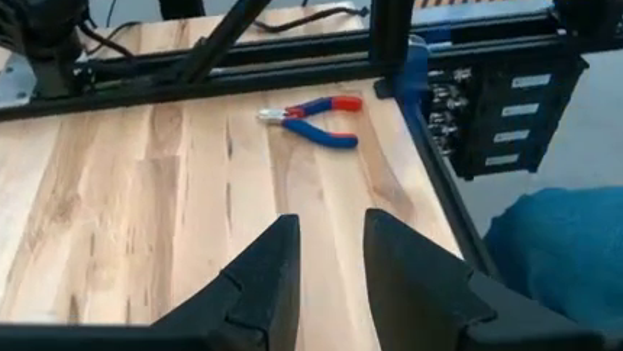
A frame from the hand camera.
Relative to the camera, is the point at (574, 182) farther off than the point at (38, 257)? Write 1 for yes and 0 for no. 1
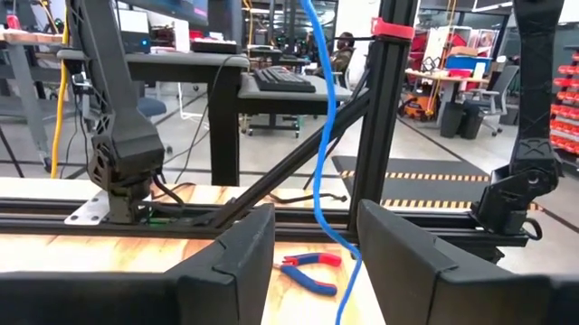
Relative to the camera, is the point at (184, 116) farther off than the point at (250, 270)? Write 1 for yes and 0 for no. 1
